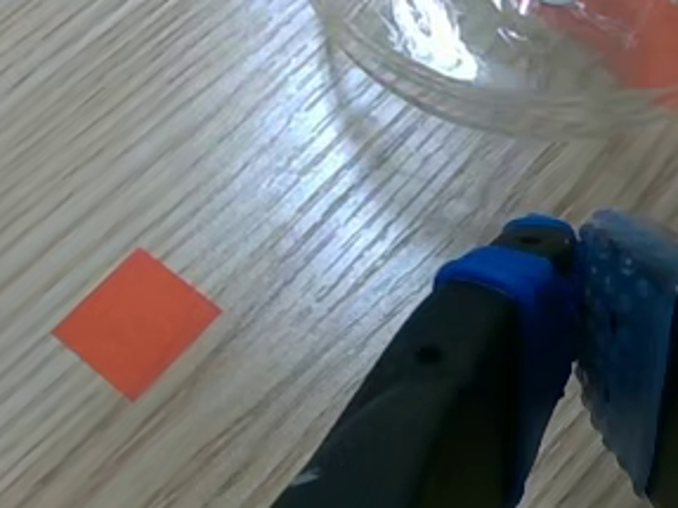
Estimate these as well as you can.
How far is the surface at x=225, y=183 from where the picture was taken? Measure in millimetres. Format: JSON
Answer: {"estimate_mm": 170}
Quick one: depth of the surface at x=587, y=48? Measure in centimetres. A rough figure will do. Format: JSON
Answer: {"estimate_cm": 17}
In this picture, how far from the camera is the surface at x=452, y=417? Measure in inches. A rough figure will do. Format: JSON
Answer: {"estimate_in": 3}
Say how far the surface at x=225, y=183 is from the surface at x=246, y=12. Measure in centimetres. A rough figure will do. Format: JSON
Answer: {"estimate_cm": 4}
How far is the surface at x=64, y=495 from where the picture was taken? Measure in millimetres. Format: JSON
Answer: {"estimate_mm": 154}
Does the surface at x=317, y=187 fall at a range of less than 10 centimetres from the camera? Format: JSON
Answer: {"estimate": false}
